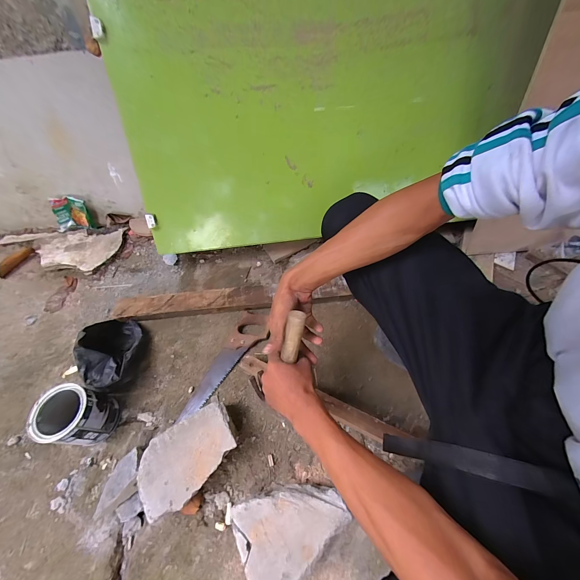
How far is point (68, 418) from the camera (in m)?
0.542
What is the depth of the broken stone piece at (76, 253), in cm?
92.0
